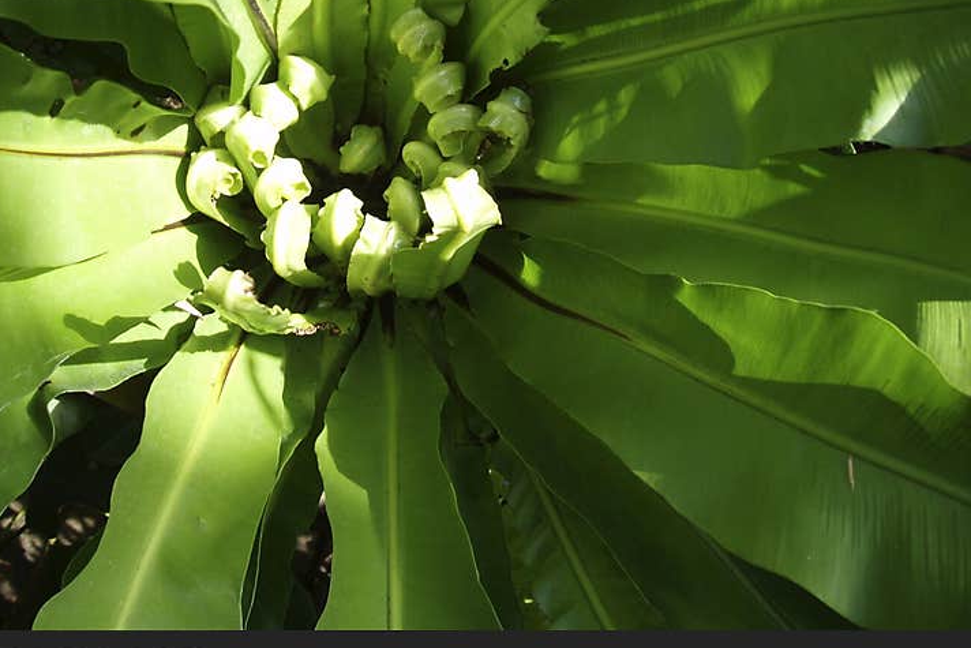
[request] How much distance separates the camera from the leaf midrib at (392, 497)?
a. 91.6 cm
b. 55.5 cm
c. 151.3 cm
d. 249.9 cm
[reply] a
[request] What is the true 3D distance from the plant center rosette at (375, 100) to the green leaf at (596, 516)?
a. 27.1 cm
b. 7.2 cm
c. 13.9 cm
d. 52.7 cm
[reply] a
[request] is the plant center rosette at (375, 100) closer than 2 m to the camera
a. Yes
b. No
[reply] a
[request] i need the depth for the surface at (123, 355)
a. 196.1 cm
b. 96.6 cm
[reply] b
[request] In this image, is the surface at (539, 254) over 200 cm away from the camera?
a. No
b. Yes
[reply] a
